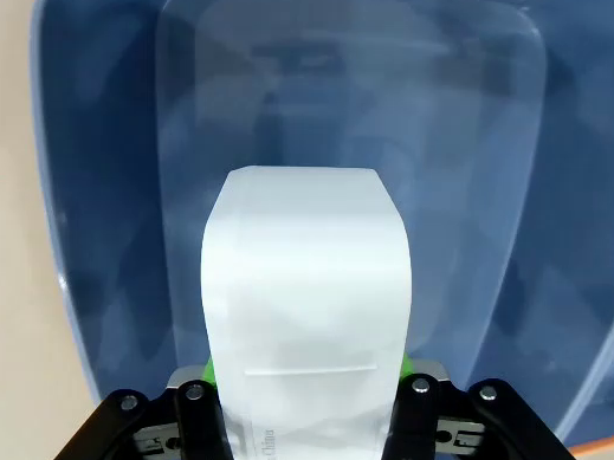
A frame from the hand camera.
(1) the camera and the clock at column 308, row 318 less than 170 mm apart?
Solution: Yes.
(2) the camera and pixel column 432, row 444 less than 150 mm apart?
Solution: Yes.
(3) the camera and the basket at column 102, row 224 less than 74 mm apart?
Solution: No.
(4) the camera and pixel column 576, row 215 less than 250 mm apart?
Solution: Yes.
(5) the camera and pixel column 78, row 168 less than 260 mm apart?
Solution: Yes.
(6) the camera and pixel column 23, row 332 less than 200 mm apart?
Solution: No.
